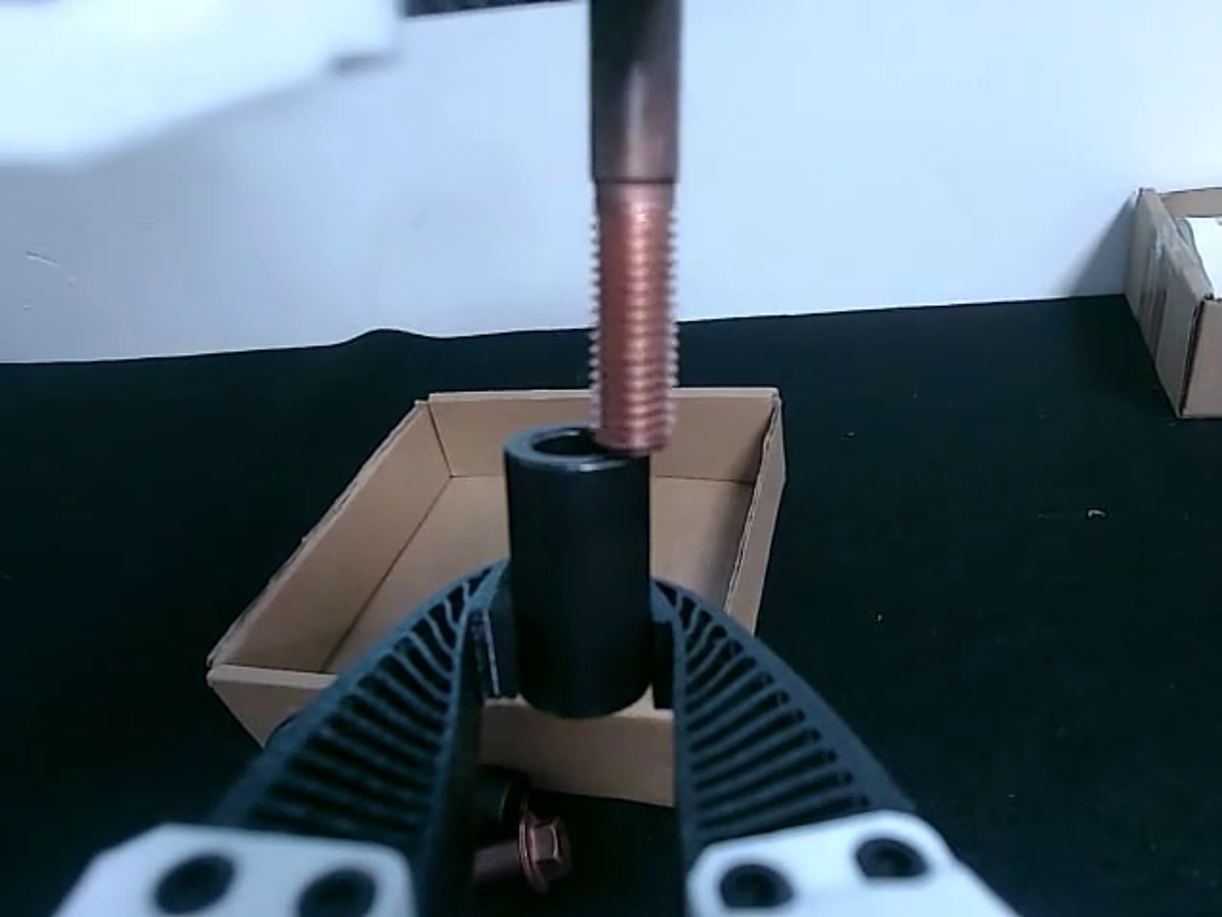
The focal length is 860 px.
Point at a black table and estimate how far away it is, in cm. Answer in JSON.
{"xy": [993, 574], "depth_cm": 29.2}
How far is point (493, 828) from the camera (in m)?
0.24
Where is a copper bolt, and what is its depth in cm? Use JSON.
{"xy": [632, 287], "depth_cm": 9.5}
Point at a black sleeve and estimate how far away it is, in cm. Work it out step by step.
Pixel: (573, 526)
Endpoints: (577, 428), (577, 717)
Size in the image = 717 - 428 = 289 px
Physical size ~ 4.0 cm
Distance = focal length * physical size / size in the image = 860 * 4.0 / 289 = 11.9 cm
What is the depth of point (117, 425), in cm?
53.4
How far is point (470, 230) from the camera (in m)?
0.50
